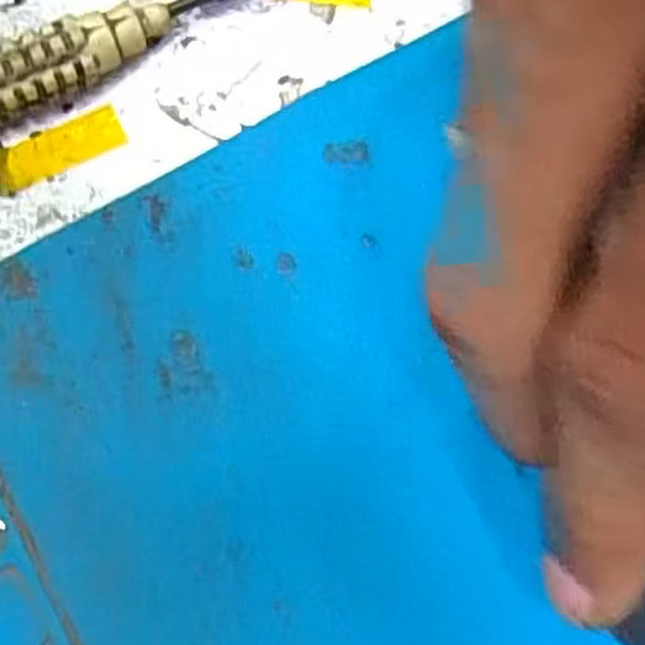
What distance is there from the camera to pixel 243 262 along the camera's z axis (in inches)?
6.33

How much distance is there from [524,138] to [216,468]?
71 millimetres

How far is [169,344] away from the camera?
0.155 m

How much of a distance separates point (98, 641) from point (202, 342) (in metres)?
0.049

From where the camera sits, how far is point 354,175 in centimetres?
16.8

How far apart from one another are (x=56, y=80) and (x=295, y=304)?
60mm

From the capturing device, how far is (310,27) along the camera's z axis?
0.598ft

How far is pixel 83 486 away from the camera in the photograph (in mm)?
145

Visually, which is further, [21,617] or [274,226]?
[274,226]

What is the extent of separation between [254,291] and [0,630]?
6.7cm

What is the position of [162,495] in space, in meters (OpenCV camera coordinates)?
(-0.025, 0.027, 0.147)

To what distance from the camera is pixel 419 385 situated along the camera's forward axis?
0.156m

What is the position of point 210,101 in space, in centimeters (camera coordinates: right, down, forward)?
(-2.1, -4.2, 17.4)

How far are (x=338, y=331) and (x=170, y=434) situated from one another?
0.108 ft

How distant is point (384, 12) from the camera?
7.28 inches

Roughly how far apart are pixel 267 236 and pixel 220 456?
0.039 m

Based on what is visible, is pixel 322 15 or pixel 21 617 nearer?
pixel 21 617

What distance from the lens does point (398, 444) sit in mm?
153

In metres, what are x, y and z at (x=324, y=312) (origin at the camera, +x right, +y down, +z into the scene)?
(0.000, -0.002, 0.159)

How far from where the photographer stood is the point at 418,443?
15.3cm
